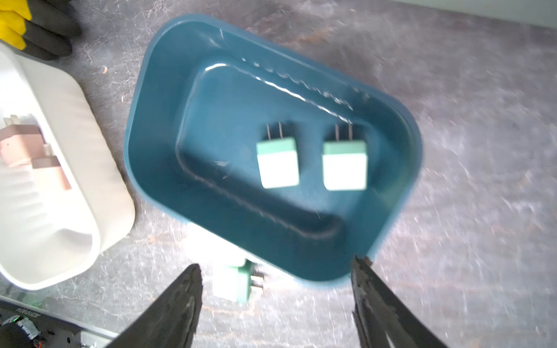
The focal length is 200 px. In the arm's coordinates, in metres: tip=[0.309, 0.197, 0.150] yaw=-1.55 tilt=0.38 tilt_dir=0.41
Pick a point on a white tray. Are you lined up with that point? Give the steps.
White tray: pixel (57, 231)
Spot straight below the gripper: (293, 202)
Gap right in the image ≈ -0.351 m
Gap up in the image ≈ -0.059 m
Image right, in the arm's axes = (cos(yaw), sin(yaw)) = (cos(-1.55), sin(-1.55)) = (0.021, -1.000)
Image up, in the arm's axes = (-sin(yaw), cos(yaw)) = (1.000, 0.021)
Move = gap right × image right + gap up × image up = -0.351 × (0.021, -1.000) + (-0.059) × (1.000, 0.021) = (-0.066, 0.350) m
Goal = tip + move = (0.309, 0.197) + (-0.066, 0.350) = (0.243, 0.547) m
Length of the move = √((-0.066)² + 0.350²) = 0.356 m
Lined up (within 0.02 m)? 0.356 ≥ 0.02, so no
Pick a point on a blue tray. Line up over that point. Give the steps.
Blue tray: pixel (221, 83)
Spot straight below the gripper: (293, 202)
Gap right in the image ≈ -0.087 m
Gap up in the image ≈ 0.130 m
Image right, in the arm's axes = (cos(yaw), sin(yaw)) = (cos(-1.55), sin(-1.55)) = (0.021, -1.000)
Image up, in the arm's axes = (-sin(yaw), cos(yaw)) = (1.000, 0.021)
Move = gap right × image right + gap up × image up = -0.087 × (0.021, -1.000) + 0.130 × (1.000, 0.021) = (0.128, 0.090) m
Goal = tip + move = (0.309, 0.197) + (0.128, 0.090) = (0.437, 0.287) m
Length of the move = √(0.128² + 0.090²) = 0.156 m
Lined up already (within 0.02 m)? 0.156 ≥ 0.02, so no
